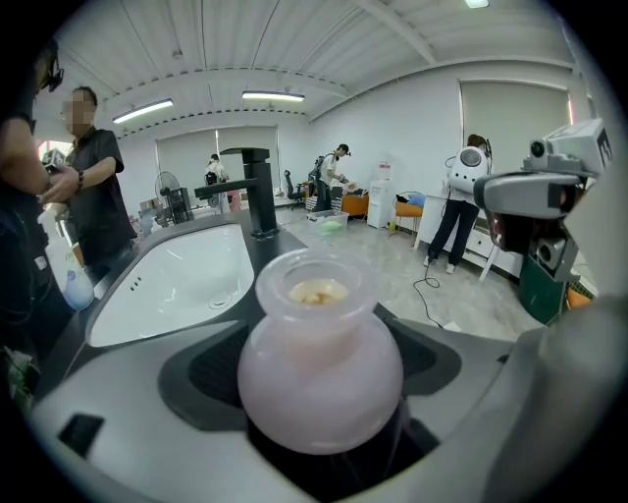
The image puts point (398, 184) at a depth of 232 cm.
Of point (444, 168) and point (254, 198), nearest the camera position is point (254, 198).
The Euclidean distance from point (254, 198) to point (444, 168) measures 261 cm.
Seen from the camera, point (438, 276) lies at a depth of 136 cm.
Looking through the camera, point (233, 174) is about 356 cm away.
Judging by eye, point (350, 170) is 316 cm from the camera.
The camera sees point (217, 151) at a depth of 311 cm.
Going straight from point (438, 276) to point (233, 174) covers 491 cm.
